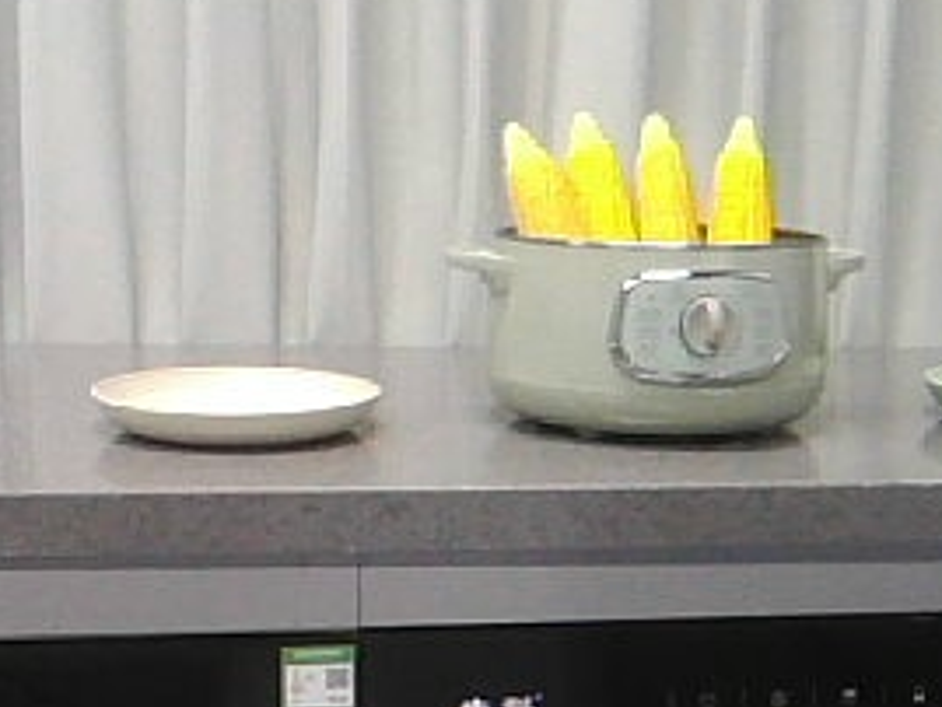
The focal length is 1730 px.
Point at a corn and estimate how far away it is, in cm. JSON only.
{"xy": [667, 187], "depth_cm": 130.3}
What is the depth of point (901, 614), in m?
1.11
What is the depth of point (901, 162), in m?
1.69
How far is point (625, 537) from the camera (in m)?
1.05
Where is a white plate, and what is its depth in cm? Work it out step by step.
Pixel: (169, 414)
Endpoints: (99, 406), (372, 406)
Span in pixels = 372 - 99 = 273 px
True span ≈ 17.7 cm
Depth = focal length * true span / span in pixels = 1730 * 17.7 / 273 = 112.2 cm
